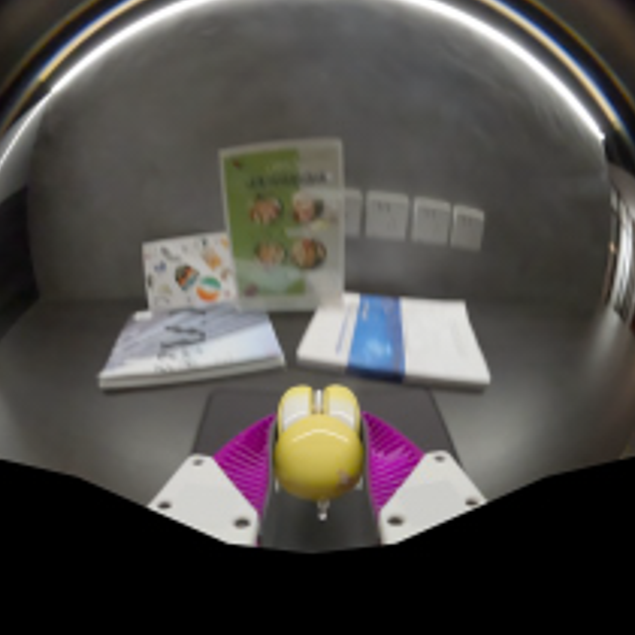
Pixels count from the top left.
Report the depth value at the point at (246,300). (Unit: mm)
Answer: 515
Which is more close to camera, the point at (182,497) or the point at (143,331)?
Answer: point at (182,497)
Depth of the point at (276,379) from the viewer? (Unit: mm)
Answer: 366
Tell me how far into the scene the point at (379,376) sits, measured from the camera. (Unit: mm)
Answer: 368
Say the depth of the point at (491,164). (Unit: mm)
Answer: 442
